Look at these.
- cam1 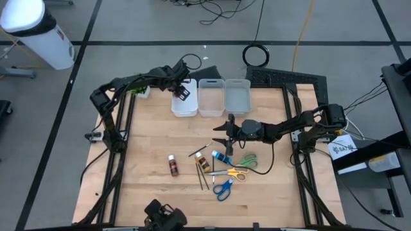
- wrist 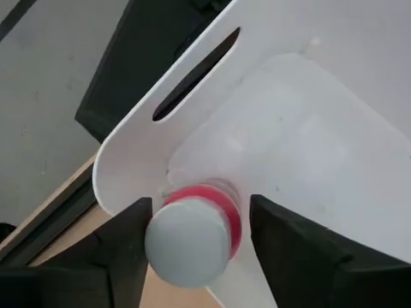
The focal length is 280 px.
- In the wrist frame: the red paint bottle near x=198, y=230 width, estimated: 26 millimetres
